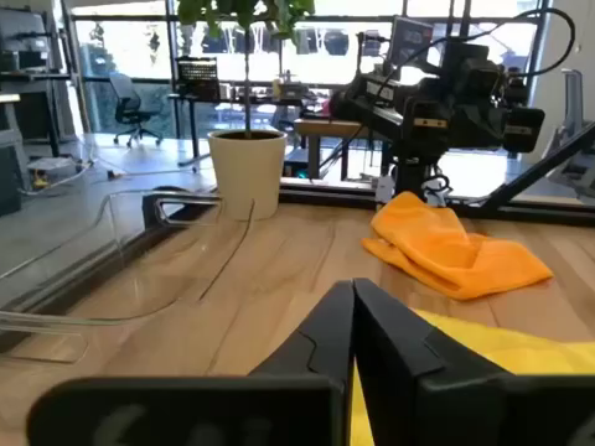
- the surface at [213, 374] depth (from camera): 34 cm
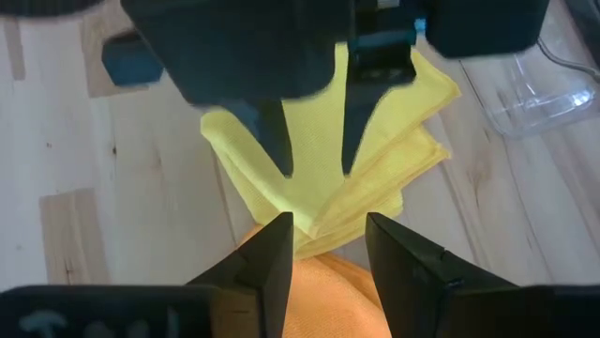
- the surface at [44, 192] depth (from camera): 23 cm
